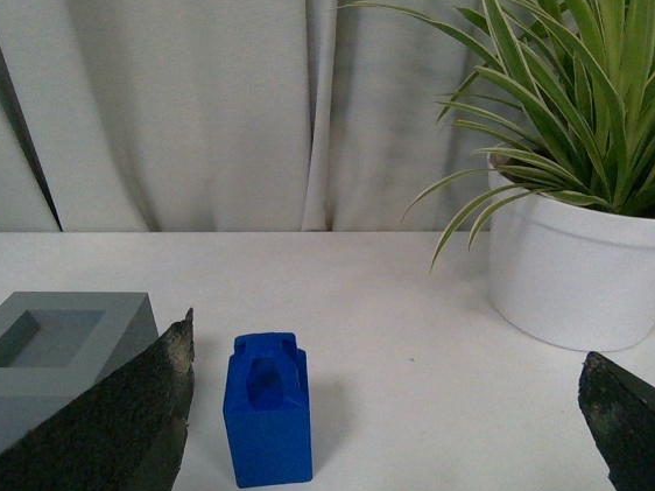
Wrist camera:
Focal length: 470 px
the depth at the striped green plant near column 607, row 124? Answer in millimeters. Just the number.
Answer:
342
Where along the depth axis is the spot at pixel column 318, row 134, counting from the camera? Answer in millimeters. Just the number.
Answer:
505
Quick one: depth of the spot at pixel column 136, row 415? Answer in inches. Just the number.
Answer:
2.9
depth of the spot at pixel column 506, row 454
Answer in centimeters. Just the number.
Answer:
30.0
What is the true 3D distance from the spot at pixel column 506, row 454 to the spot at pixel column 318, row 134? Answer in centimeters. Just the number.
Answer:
35.3
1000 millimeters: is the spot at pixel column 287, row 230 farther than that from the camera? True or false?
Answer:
False.
